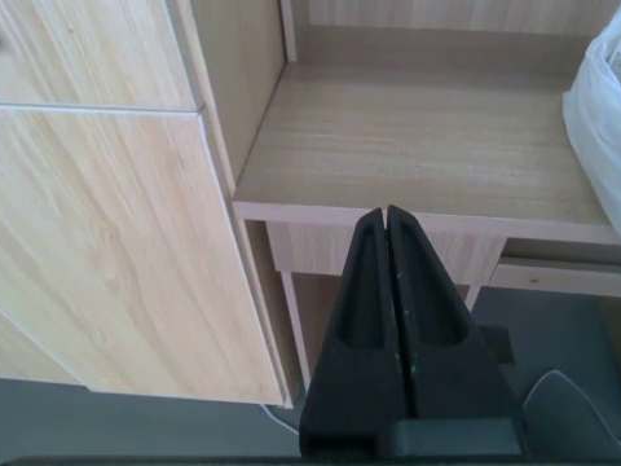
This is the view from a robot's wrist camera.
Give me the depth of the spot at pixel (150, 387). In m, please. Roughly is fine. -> About 0.93 m
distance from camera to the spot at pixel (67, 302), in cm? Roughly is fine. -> About 69 cm
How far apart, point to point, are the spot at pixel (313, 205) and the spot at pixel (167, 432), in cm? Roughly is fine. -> About 76 cm
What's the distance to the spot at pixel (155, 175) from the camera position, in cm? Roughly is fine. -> About 48 cm
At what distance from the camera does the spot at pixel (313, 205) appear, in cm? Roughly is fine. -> About 48 cm
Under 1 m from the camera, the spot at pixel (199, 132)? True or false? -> True
